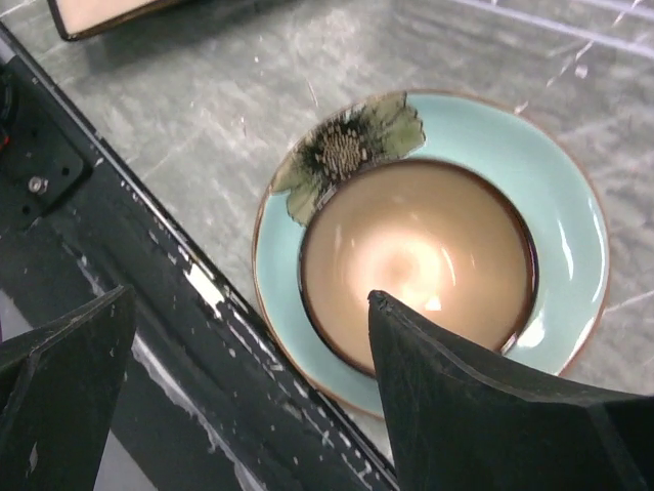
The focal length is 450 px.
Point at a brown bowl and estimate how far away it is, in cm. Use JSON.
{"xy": [419, 235], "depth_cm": 26.2}
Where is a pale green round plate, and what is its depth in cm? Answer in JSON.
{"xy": [451, 127], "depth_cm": 27.1}
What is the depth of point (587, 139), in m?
0.272
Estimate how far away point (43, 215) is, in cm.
31.9
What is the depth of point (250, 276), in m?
0.297
